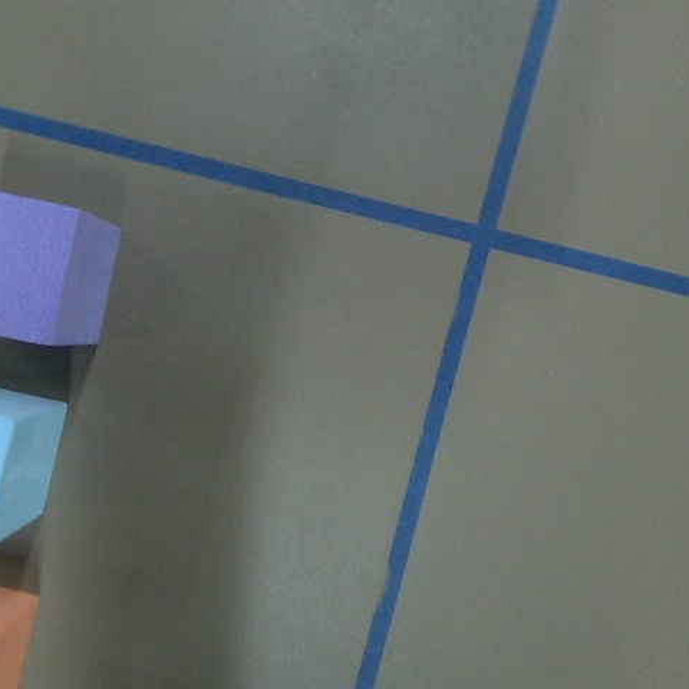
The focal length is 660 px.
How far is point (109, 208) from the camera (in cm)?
33.9
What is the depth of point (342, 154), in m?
0.342
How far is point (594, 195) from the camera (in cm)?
34.6
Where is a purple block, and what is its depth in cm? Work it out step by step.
Location: (15, 266)
Edges: (3, 337), (31, 200)
Size in the image = sqrt((31 - 3)^2 + (337 - 200)^2) = 140 px
Physical size: about 5.9 cm
Distance from the camera = focal length * physical size / size in the image = 660 * 5.9 / 140 = 27.8 cm
